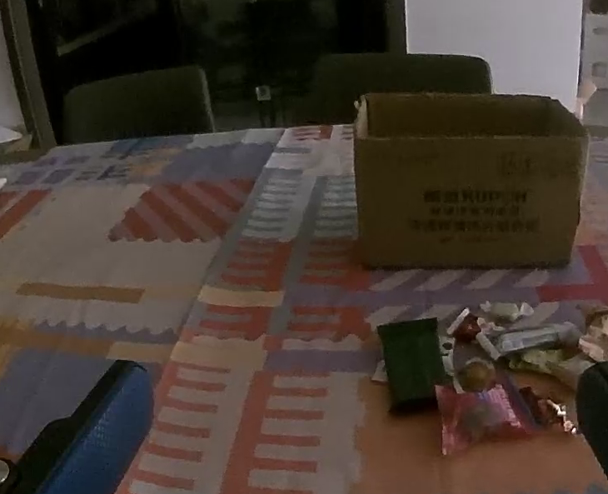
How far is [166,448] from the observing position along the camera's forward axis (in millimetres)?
382

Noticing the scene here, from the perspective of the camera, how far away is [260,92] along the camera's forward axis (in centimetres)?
182.9

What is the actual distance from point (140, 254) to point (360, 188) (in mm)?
307

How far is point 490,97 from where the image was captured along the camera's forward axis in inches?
21.94

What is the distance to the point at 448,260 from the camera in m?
0.525

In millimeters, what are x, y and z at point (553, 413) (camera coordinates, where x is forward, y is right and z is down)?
(345, 187, 131)

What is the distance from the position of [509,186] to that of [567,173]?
60 mm

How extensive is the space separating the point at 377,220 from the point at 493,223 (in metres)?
0.118

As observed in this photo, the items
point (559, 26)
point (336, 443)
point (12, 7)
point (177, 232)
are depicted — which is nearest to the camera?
point (336, 443)

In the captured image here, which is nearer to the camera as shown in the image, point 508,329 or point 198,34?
point 508,329

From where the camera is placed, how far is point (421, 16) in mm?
1485

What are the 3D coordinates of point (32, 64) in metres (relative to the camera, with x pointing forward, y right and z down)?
(1.832, -1.156, -0.733)

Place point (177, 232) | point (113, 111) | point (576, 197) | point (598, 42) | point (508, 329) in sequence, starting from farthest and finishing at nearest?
1. point (598, 42)
2. point (113, 111)
3. point (177, 232)
4. point (576, 197)
5. point (508, 329)

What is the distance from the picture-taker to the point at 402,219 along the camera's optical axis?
1.663ft

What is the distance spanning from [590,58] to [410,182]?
3619 millimetres

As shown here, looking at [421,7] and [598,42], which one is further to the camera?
[598,42]

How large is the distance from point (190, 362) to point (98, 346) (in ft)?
0.361

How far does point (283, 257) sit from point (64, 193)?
0.479 meters

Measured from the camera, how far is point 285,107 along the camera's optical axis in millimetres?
1845

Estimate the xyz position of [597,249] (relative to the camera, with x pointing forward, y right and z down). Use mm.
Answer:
(524, 338, 6)

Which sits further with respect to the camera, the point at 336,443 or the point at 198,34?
the point at 198,34

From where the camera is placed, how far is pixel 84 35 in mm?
1859

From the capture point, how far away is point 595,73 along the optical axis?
3.234m
